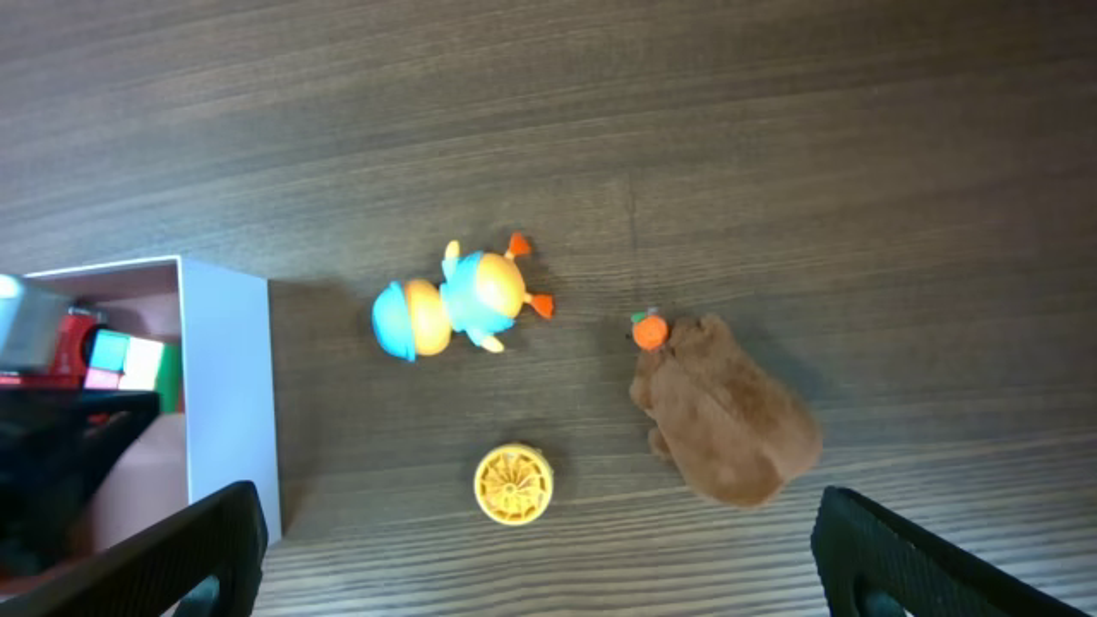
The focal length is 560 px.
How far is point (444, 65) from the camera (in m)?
0.424
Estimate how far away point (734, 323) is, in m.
0.385
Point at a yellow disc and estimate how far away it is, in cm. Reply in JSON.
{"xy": [511, 485], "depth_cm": 35.9}
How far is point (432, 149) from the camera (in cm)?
41.7
